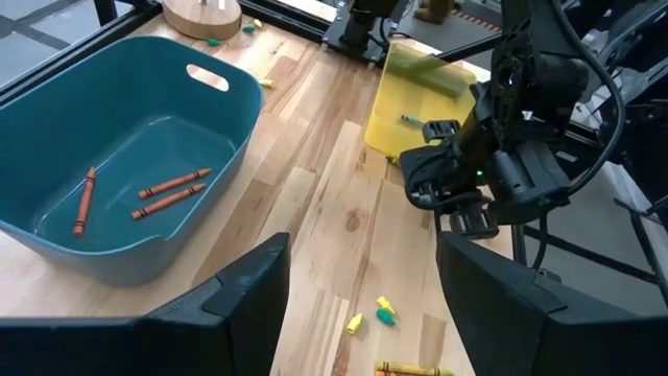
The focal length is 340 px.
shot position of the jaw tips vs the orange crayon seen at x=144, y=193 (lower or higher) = lower
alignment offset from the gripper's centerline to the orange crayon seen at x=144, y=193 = 24.7 centimeters to the left, 8.9 centimeters down
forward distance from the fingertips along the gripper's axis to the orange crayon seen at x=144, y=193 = 29.0 centimeters
